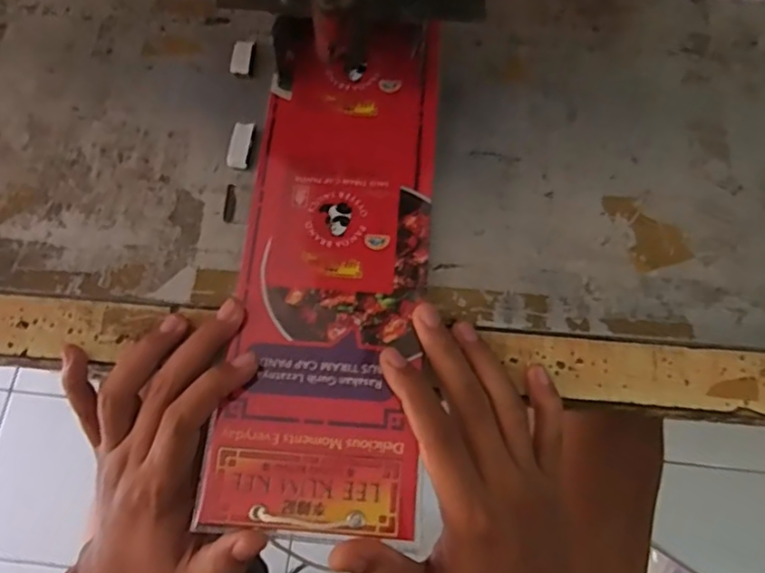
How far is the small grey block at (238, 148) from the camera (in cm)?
36.9
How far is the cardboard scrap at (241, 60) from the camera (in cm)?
39.0
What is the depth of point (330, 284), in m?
0.341
